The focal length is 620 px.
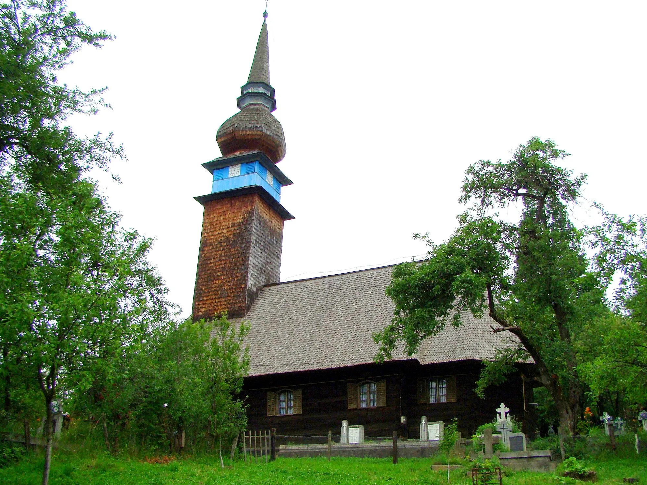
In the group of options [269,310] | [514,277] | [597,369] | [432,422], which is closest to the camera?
[597,369]

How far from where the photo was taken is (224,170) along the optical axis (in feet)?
96.3

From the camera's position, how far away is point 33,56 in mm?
13448

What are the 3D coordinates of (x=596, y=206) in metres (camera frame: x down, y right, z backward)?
(-0.80, 6.04, -13.62)

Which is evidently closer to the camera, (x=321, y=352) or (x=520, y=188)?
(x=520, y=188)

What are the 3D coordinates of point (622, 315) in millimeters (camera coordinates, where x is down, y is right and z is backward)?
(1784, 7329, -15108)

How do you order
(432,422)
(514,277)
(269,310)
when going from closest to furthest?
(514,277) < (432,422) < (269,310)

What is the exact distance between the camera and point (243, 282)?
26648 millimetres

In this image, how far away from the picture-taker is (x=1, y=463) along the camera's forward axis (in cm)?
1206

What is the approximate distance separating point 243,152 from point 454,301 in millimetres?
13194

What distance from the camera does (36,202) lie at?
36.0ft

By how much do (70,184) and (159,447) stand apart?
7.08 meters

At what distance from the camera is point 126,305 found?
1237cm

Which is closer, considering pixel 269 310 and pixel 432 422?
pixel 432 422

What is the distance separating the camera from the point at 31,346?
371 inches

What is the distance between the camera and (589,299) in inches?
601

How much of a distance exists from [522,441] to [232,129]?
20.5 meters

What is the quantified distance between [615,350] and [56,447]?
12.1m

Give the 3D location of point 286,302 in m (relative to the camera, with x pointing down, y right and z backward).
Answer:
(2.49, -1.52, -25.54)

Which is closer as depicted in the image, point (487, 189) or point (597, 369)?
point (597, 369)

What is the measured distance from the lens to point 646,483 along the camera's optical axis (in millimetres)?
10636

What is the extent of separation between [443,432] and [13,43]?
13.7 m

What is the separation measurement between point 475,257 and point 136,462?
29.9 ft
